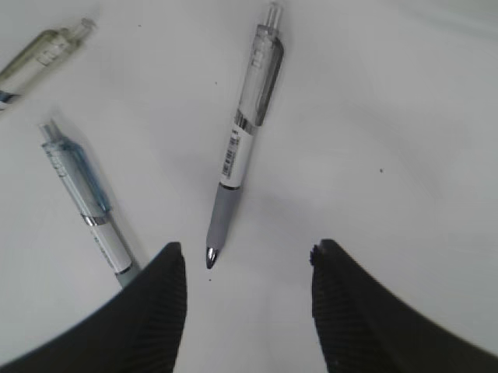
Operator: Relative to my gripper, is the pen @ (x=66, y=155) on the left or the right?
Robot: left
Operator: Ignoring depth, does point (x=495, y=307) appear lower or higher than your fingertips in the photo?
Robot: lower
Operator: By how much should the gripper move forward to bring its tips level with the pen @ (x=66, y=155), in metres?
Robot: ~0.095 metres
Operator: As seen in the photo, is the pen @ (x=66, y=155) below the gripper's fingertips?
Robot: no
